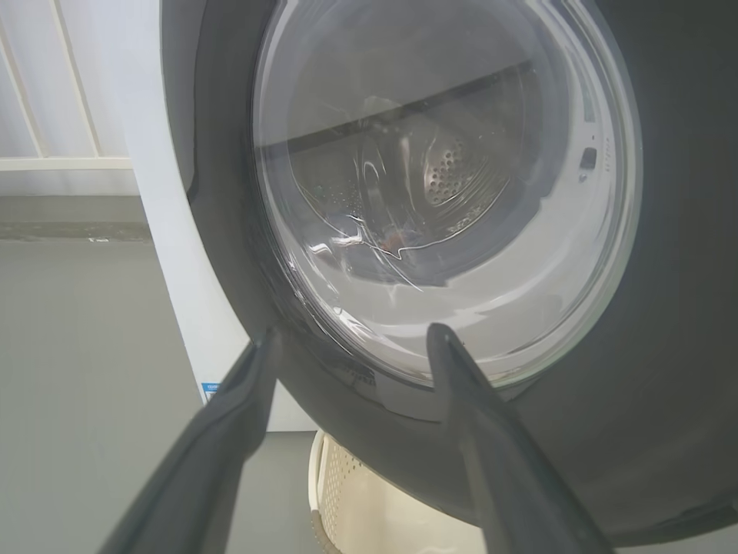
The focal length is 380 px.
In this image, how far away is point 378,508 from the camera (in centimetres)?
54.7

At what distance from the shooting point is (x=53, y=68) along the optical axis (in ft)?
3.084

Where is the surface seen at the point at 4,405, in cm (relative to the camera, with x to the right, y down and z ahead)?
(-68.3, 24.0, 66.6)

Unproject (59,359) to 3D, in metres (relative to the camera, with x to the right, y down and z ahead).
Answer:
(-0.661, 0.176, 0.778)

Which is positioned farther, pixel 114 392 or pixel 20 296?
pixel 20 296

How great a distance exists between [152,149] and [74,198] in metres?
1.017

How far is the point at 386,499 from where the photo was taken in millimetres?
560

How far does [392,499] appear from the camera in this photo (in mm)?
558

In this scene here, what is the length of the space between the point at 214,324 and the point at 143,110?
0.875ft

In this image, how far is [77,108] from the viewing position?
3.271 feet

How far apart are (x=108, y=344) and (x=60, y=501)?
1.241 ft

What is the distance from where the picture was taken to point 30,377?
0.732m

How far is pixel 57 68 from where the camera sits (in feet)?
3.085

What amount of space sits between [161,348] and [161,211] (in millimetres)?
478

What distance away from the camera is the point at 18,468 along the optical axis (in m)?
0.559

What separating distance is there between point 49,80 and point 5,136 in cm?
22.8

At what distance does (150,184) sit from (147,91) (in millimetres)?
103

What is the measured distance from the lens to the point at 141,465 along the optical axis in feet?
1.869

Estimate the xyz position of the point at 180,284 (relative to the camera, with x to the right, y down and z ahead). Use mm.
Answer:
(-250, 10, 499)
